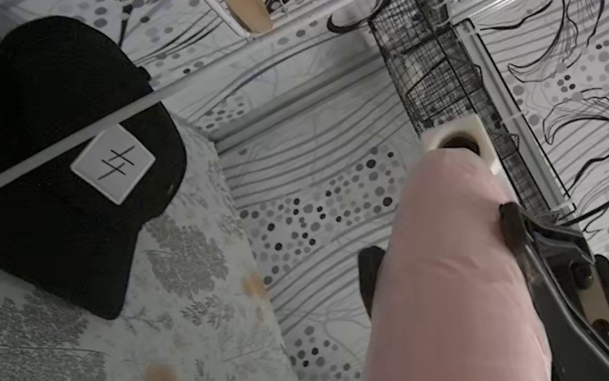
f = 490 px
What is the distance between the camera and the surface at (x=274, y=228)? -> 0.840 meters
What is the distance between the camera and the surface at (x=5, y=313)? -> 0.386 meters
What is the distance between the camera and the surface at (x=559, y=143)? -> 0.698 meters
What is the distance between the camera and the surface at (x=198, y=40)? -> 0.706 meters
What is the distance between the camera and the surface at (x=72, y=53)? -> 0.443 meters
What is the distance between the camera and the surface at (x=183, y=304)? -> 0.570 meters
